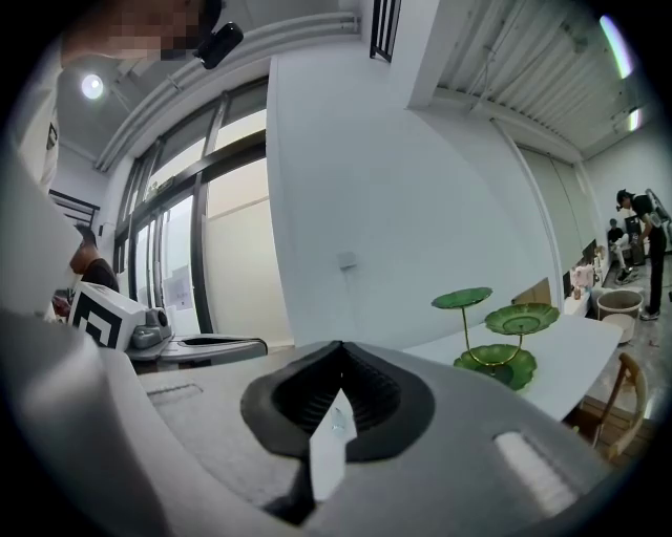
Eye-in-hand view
Point column 442, row 152 appears at a camera distance of 88 centimeters.
Point column 447, row 187 appears at a camera distance of 85 centimeters.
Point column 279, row 132 appears at a camera distance of 94 centimeters.
